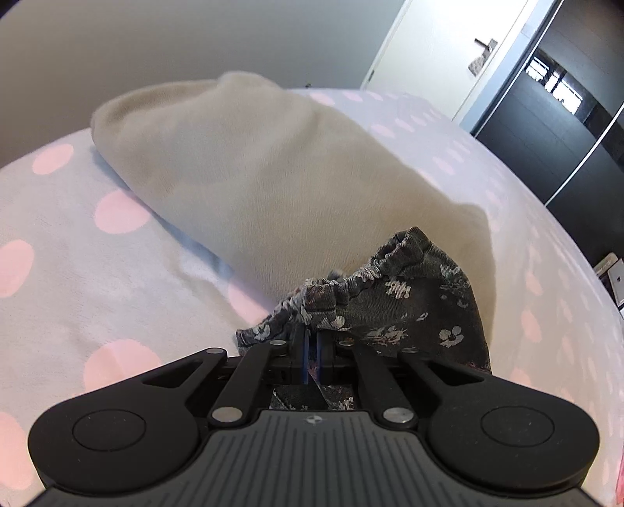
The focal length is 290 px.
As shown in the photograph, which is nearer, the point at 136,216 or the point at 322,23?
the point at 136,216

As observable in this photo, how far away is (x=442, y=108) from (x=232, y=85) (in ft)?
6.873

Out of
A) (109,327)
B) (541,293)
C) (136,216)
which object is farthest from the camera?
(541,293)

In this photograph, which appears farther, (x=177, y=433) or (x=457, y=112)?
(x=457, y=112)

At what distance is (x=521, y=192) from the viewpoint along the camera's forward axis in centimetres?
84.3

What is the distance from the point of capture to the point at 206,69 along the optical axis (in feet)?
3.859

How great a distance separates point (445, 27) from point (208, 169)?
2329mm

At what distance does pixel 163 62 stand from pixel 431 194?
135.8 centimetres

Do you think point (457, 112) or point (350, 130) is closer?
point (350, 130)

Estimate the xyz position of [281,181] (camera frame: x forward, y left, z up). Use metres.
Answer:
(0.271, 0.033, 0.076)

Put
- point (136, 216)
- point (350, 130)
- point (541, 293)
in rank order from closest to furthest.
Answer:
point (136, 216) < point (350, 130) < point (541, 293)

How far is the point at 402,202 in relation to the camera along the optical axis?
0.296m

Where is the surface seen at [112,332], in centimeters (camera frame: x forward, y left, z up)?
(18.9, 16.6, -5.9)

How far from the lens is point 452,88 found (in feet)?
5.633

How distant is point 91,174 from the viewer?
0.856 ft

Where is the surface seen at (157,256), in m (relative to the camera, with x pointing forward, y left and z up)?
(0.242, 0.148, 0.004)

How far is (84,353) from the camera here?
168 mm

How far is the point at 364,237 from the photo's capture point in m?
0.264

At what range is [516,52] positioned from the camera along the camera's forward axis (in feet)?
4.138

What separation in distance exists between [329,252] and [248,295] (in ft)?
0.270

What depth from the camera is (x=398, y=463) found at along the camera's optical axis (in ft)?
0.145

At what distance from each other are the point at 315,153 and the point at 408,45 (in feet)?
7.448

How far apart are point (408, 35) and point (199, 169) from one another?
7.786ft
